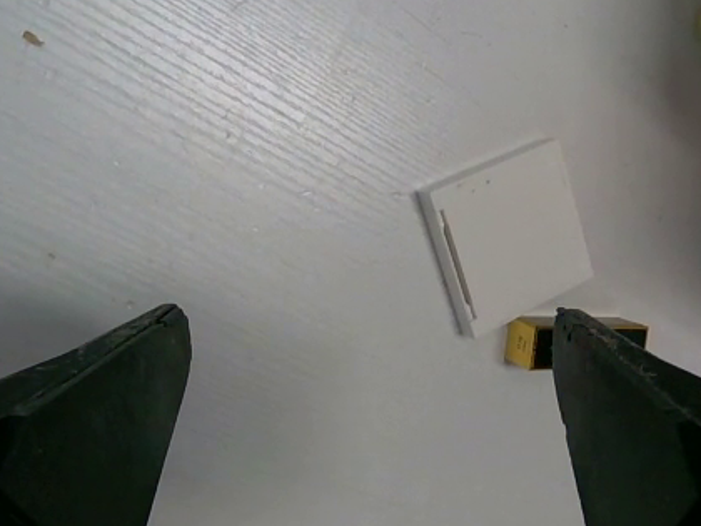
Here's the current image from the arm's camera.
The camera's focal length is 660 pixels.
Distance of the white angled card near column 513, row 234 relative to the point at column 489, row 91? 7 centimeters
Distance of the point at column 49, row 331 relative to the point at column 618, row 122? 29 centimeters
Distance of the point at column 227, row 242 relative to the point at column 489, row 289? 13 centimeters
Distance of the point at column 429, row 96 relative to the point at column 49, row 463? 24 centimeters
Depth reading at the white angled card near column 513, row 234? 31 centimeters
